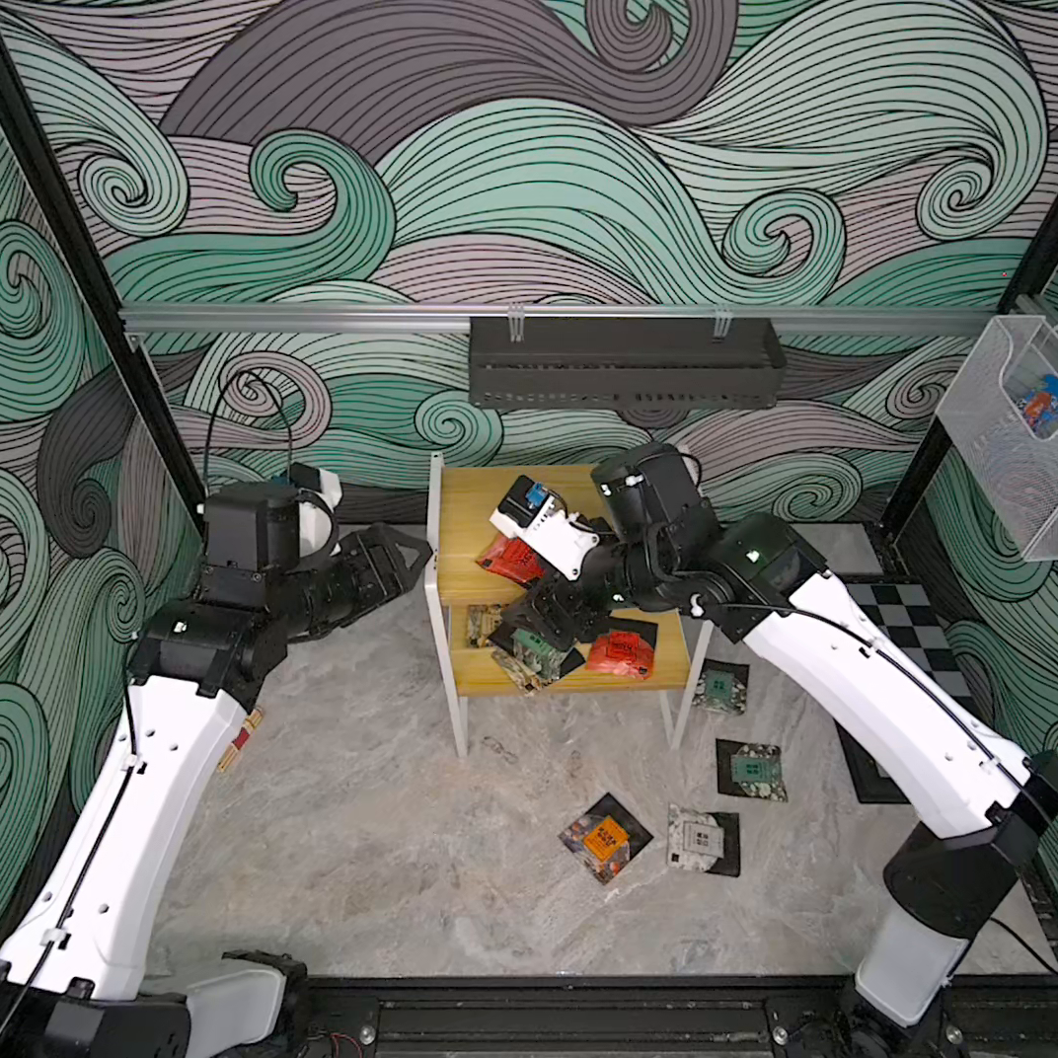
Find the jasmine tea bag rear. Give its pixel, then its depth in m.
(743, 768), 0.947 m
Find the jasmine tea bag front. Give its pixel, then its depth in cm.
(721, 686), 102.2 cm
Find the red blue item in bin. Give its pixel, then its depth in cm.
(1054, 401), 84.3 cm
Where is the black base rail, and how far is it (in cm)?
(643, 1030), 76.6 cm
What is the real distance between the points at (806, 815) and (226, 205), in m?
1.047
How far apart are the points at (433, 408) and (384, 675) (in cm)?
41.9
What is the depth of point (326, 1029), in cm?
74.8
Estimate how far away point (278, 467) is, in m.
1.183
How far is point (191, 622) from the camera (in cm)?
48.5
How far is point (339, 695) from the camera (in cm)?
102.8
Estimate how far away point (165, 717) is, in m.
0.451
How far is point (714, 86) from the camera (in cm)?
78.7
